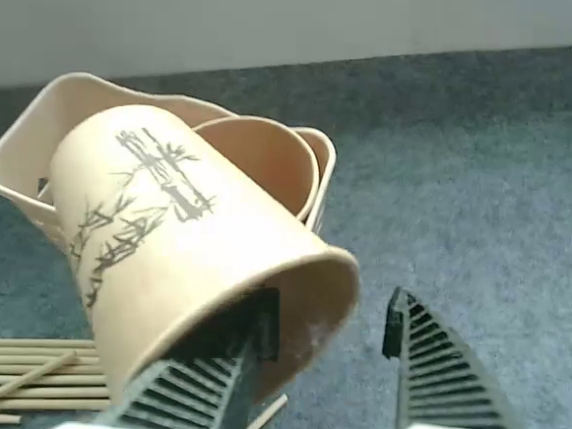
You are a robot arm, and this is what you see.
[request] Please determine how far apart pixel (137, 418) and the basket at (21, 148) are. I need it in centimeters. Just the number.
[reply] 18.5
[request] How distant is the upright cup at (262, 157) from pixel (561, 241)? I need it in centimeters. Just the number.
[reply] 28.2
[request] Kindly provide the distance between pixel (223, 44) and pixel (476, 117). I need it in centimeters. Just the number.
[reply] 26.4
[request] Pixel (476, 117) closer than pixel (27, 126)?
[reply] no
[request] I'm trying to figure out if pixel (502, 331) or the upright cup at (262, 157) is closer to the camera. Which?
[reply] upright cup at (262, 157)
